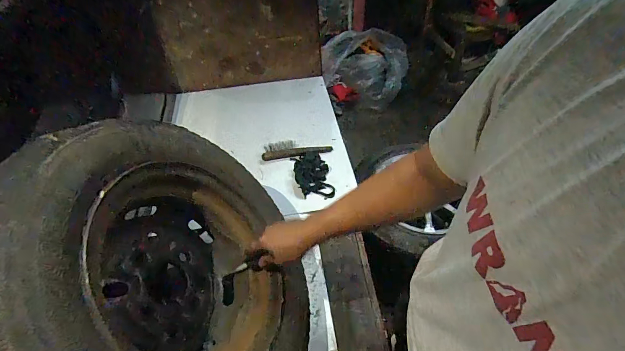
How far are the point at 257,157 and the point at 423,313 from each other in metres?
0.73

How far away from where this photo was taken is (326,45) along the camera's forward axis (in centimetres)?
195.3

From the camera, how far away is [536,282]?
0.21 meters

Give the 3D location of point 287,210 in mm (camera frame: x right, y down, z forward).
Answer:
(-63, 91, 856)

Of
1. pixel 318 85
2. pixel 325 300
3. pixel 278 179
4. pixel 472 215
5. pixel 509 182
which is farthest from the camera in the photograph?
pixel 318 85

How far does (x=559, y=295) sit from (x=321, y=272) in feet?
1.91

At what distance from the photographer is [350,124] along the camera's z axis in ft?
6.80

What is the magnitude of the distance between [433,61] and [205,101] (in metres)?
1.47

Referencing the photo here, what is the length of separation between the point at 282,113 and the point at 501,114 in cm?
94.0

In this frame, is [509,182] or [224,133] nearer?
[509,182]

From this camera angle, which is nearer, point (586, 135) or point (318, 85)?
point (586, 135)

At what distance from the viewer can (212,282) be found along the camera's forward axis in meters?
0.58

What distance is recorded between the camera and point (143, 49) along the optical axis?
3.531 ft

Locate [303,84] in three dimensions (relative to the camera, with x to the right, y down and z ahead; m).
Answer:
(-0.032, -0.327, 1.195)

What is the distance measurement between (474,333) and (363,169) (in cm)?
108.7

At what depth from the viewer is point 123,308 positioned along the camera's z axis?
0.49 m

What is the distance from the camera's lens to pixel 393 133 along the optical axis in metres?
2.15

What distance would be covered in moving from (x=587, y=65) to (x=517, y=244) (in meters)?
0.12

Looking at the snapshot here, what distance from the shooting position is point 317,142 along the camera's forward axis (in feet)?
3.36

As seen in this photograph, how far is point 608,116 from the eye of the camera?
18.2cm

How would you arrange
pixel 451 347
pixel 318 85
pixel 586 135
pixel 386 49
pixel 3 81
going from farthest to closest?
pixel 386 49, pixel 318 85, pixel 3 81, pixel 451 347, pixel 586 135

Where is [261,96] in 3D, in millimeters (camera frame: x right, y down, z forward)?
(-179, -278, 1174)

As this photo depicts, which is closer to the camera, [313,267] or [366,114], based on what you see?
[313,267]
